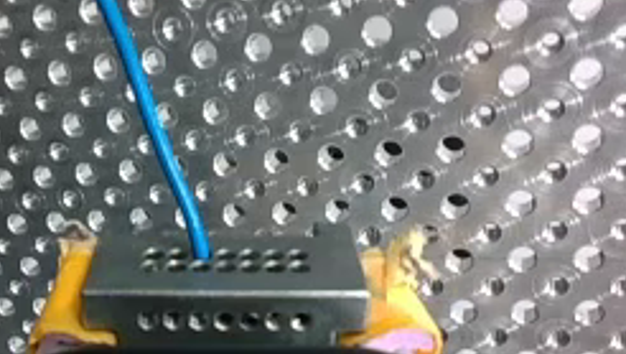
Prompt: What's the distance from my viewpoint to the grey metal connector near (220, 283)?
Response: Maybe 0.114 m.

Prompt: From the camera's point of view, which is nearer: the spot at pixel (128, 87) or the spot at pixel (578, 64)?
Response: The spot at pixel (578, 64) is nearer the lens.

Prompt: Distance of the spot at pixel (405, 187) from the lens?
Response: It's 0.267 m away.

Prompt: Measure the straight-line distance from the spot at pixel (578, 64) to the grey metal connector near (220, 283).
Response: Estimated: 0.165 m.

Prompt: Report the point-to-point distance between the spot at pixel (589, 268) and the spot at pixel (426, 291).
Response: I'd say 0.053 m.

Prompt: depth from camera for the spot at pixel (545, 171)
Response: Maybe 0.256 m.

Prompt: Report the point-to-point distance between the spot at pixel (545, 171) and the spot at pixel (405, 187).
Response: Straight line: 0.044 m.

